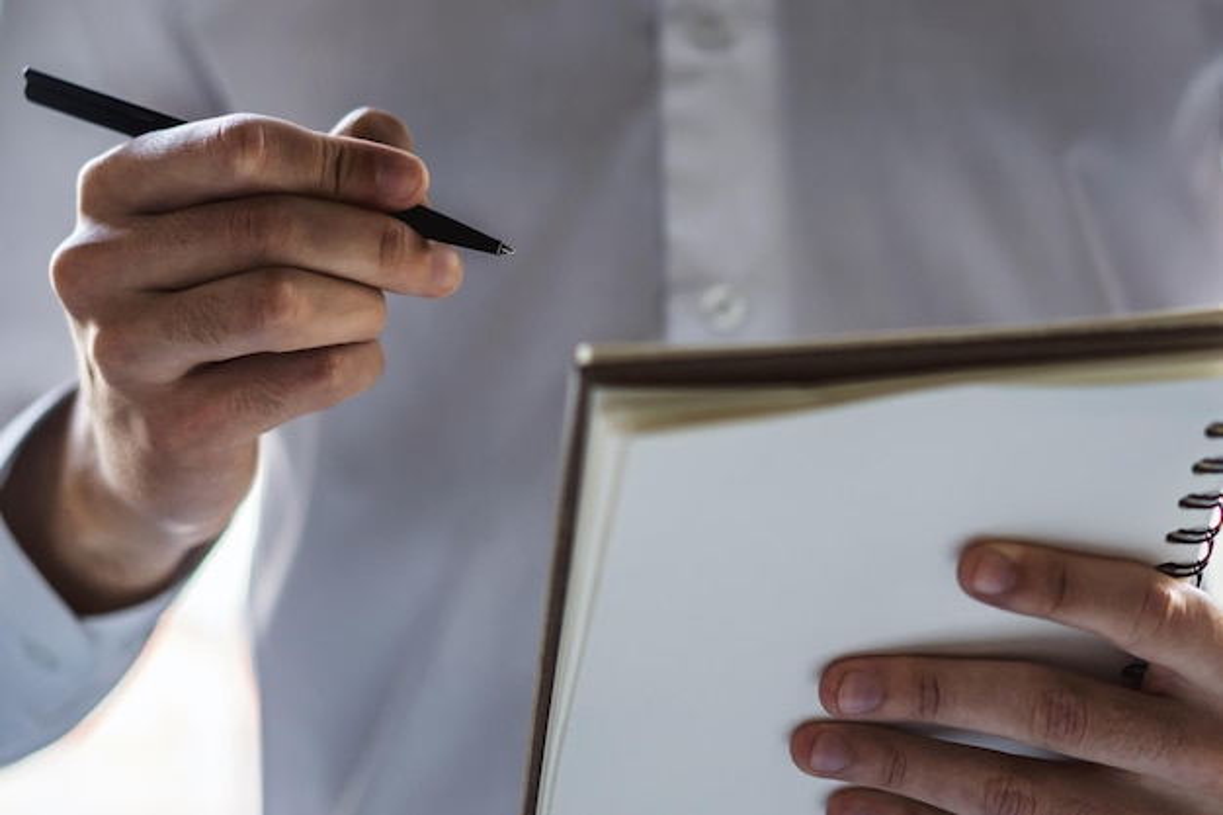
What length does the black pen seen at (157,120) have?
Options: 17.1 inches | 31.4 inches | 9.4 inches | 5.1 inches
5.1 inches
